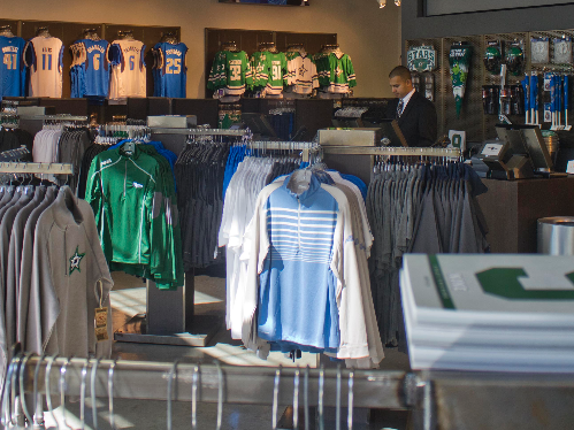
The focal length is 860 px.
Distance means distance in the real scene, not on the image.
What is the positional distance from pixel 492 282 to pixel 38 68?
35.7 feet

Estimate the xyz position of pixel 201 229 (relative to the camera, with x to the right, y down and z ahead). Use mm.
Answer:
(-453, 76, 4560)

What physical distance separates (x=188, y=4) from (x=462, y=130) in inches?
202

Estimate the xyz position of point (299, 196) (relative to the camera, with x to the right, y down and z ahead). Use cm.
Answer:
(5, -7, 324)

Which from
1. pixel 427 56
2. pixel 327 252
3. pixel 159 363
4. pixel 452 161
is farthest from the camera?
pixel 427 56

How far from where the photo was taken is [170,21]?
38.9ft

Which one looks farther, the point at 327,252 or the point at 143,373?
the point at 327,252

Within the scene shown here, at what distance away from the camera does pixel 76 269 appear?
103 inches

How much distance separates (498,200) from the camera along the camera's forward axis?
14.2 feet

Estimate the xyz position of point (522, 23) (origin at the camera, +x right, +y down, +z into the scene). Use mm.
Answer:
(2099, -1706, 7678)

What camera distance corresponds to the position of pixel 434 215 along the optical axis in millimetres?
3737

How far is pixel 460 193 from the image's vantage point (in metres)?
3.75

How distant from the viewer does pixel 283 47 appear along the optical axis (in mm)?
12493

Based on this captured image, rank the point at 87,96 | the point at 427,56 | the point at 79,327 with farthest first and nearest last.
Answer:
the point at 87,96
the point at 427,56
the point at 79,327

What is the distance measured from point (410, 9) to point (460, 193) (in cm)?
559

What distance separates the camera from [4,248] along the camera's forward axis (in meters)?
2.47

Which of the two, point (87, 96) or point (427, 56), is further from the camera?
point (87, 96)

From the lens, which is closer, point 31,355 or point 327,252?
point 31,355

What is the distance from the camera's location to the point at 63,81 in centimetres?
1135

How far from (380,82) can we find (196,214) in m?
9.06

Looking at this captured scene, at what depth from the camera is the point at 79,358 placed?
42.2 inches

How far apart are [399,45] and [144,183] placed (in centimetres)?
960

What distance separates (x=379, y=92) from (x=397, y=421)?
983 centimetres
